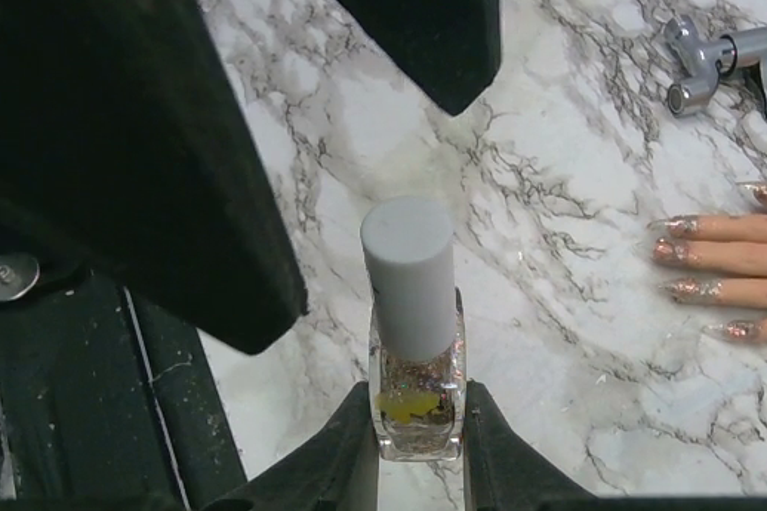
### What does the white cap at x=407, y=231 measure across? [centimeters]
1.5cm.

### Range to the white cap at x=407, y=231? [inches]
3.8in.

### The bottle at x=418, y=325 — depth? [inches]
4.1in.

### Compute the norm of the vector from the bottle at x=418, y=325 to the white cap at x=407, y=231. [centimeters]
1.8cm.

